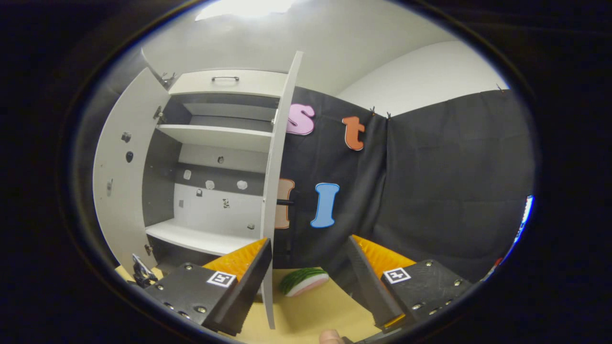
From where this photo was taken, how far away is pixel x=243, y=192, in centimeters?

Approx. 72.8cm.

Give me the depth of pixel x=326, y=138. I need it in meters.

Approx. 0.877m.

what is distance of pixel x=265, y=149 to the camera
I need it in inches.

Approx. 25.6in.

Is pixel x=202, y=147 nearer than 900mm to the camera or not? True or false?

True.

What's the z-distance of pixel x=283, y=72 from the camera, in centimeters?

Approx. 47.6cm.

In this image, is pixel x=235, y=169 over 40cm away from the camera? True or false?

True.

